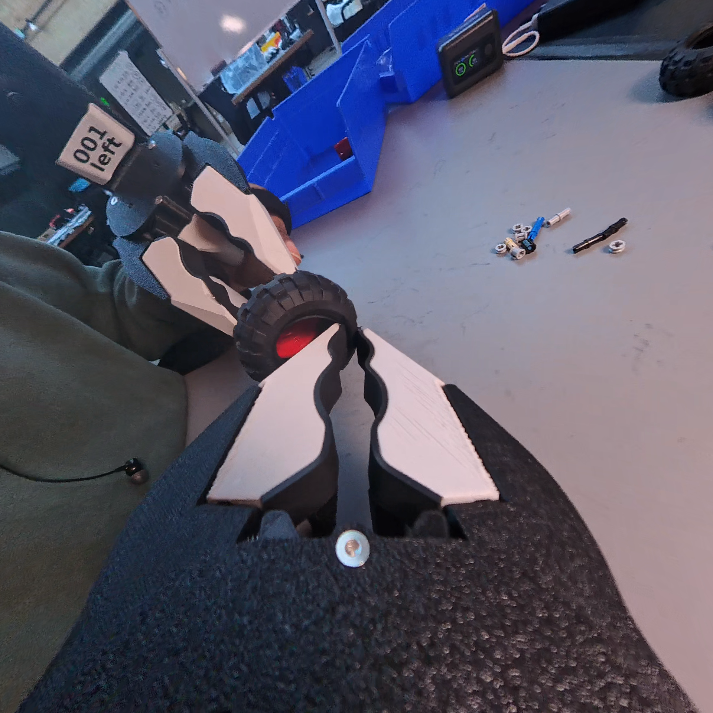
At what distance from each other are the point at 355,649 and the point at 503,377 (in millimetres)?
165

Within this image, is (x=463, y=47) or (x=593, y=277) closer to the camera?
(x=593, y=277)

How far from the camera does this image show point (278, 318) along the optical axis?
0.382 feet

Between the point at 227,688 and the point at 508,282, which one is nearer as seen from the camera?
the point at 227,688

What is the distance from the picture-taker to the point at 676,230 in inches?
6.79

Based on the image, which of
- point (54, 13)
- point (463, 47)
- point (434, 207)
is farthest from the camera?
point (54, 13)

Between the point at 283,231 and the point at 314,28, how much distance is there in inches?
130.97

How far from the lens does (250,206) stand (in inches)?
6.35

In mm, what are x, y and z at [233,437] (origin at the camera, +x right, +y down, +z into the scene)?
(-32, 21, 77)

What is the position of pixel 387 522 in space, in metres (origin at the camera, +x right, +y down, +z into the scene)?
(0.017, 0.092, 0.166)

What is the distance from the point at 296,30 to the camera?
2.126 m

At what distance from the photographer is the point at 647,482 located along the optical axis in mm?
124

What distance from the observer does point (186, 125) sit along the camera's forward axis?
4.629m

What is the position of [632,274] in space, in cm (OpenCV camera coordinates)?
(15.9, -4.7, 17.2)

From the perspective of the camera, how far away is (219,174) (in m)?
0.172

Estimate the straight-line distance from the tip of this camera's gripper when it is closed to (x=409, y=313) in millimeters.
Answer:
105

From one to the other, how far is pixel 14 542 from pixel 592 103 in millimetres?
541

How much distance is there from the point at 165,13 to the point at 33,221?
4.782m

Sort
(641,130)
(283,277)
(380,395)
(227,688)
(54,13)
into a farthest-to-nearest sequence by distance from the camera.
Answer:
(54,13), (641,130), (283,277), (380,395), (227,688)

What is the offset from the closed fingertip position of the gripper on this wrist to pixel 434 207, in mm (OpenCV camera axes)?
(81, -140, 157)

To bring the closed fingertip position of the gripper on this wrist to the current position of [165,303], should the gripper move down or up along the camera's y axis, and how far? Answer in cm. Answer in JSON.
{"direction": "up", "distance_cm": 4.6}

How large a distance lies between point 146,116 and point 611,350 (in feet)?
8.702

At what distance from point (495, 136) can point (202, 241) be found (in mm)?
322

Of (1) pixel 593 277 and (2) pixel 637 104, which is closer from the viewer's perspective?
(1) pixel 593 277

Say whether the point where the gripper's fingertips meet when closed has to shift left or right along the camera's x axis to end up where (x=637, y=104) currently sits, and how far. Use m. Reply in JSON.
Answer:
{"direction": "right", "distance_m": 0.226}

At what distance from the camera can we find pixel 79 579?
0.614 ft

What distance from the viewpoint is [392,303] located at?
26.2 cm
